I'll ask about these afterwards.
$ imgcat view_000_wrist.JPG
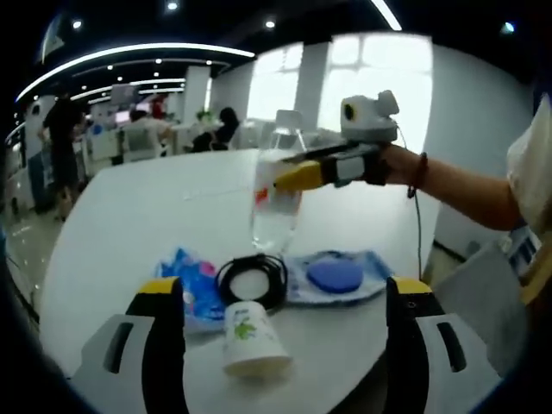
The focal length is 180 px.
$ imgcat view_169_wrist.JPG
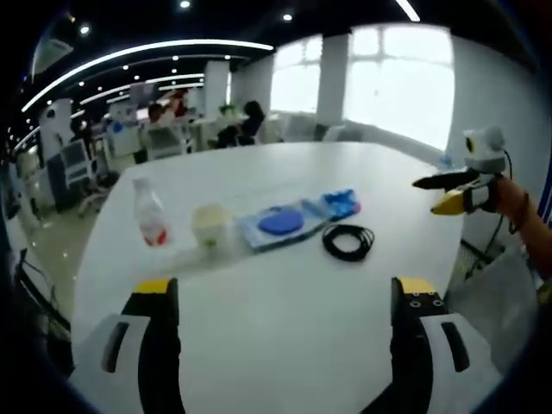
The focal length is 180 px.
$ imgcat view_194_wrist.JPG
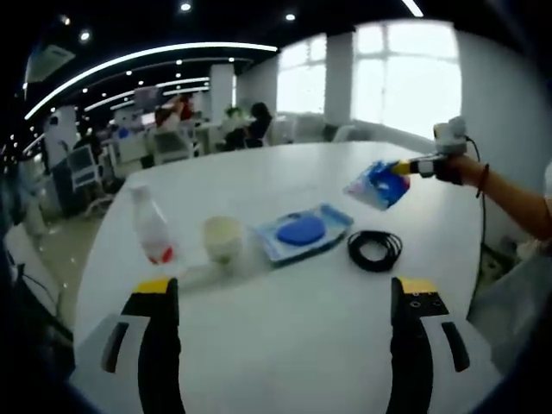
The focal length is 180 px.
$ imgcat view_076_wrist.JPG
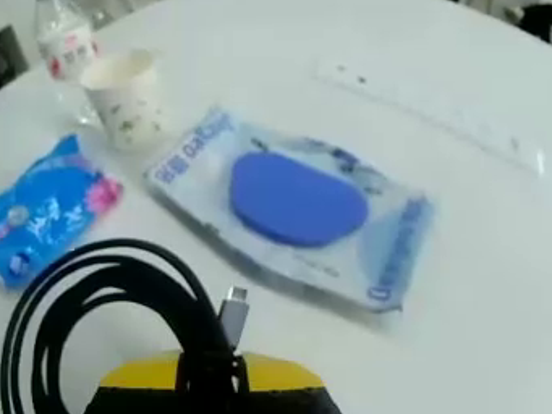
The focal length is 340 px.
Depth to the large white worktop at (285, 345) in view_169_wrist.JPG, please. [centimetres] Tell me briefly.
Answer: 18.6cm, roughly.
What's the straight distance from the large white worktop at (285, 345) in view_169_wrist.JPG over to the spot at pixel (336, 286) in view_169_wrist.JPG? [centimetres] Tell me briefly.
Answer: Best guess: 13.4cm.
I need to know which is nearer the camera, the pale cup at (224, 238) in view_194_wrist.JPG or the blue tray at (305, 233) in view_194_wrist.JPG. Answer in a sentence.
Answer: The pale cup is the nearer one.
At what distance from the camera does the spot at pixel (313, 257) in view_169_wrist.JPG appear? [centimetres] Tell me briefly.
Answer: Somewhere near 33.9cm.
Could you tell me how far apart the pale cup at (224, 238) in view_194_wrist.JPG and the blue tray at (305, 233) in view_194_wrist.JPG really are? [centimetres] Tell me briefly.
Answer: Approximately 17.4cm.
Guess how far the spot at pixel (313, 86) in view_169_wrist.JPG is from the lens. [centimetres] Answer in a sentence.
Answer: Its depth is about 300.2cm.
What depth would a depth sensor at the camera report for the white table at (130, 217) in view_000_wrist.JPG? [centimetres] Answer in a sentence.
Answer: Its depth is about 35.4cm.
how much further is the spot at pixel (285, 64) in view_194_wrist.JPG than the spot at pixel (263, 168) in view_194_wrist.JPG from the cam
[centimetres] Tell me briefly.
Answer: Roughly 276.2cm farther from the camera.
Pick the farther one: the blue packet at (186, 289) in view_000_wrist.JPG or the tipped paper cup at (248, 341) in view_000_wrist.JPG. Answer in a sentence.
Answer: The blue packet is deeper.
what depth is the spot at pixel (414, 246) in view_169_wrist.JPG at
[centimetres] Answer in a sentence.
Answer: That's 36.8cm.
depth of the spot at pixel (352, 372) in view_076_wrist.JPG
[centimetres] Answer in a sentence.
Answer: It's about 18.0cm away.
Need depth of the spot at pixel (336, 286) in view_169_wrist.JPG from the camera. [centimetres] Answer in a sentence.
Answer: The camera is 27.7cm from the spot at pixel (336, 286) in view_169_wrist.JPG.
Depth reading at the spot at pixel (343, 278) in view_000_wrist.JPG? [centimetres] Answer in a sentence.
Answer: It's 28.6cm away.
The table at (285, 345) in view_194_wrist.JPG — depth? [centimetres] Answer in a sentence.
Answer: The table at (285, 345) in view_194_wrist.JPG sits about 17.7cm away.
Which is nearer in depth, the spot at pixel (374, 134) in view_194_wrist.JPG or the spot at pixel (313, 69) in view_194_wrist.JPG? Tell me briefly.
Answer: the spot at pixel (374, 134) in view_194_wrist.JPG
